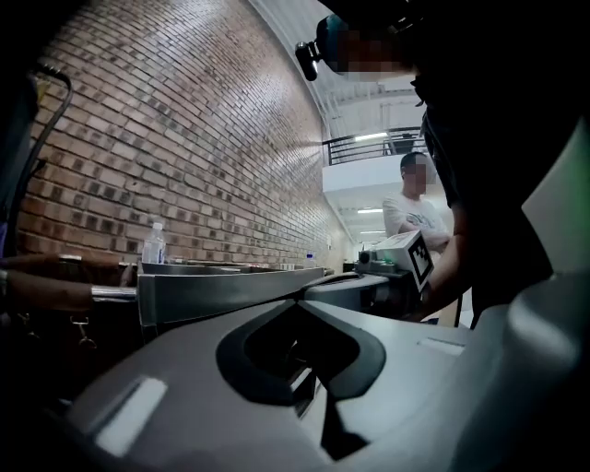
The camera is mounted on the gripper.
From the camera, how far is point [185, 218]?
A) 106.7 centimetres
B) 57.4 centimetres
B
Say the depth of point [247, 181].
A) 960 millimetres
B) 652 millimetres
A
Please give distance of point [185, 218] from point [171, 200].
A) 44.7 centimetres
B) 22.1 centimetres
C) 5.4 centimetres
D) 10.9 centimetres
D
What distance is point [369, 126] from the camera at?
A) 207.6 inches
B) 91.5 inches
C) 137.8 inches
C
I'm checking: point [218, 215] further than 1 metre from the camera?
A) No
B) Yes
A
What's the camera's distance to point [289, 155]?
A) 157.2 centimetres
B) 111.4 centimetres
A
